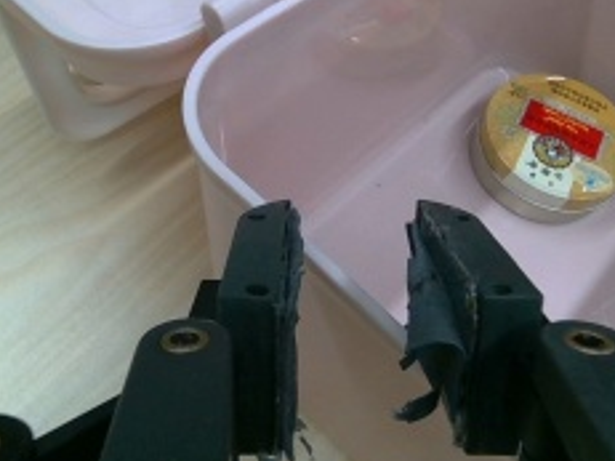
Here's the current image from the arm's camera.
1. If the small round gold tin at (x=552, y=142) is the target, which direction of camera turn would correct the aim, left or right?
right
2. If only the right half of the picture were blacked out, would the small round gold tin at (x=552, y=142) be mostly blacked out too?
yes
